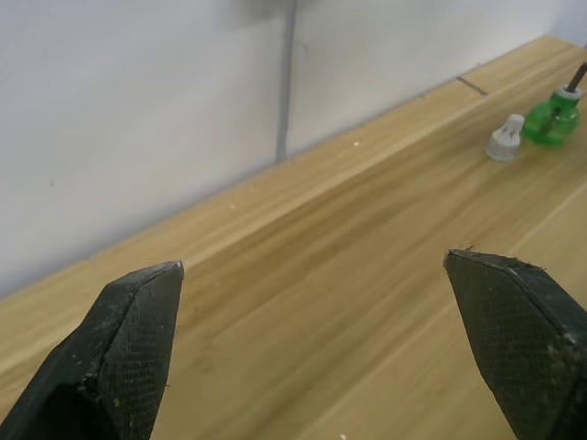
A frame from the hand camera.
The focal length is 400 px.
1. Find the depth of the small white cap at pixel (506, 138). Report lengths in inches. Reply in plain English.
The depth of the small white cap at pixel (506, 138) is 15.2 inches.
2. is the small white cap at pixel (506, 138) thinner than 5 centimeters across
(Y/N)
Y
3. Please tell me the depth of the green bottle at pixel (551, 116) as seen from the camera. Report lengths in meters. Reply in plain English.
In camera coordinates, the green bottle at pixel (551, 116) has a depth of 0.397 meters.
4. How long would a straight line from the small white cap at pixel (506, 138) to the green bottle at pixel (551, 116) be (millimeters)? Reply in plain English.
Going straight from the small white cap at pixel (506, 138) to the green bottle at pixel (551, 116) covers 60 millimeters.
